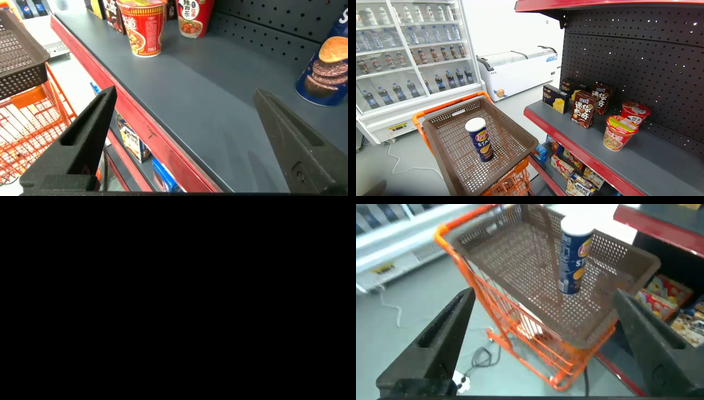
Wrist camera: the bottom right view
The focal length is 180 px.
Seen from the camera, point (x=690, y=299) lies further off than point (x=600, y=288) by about 13.2cm.
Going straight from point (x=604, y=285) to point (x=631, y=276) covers 7.6cm.
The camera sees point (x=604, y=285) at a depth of 51.9cm.
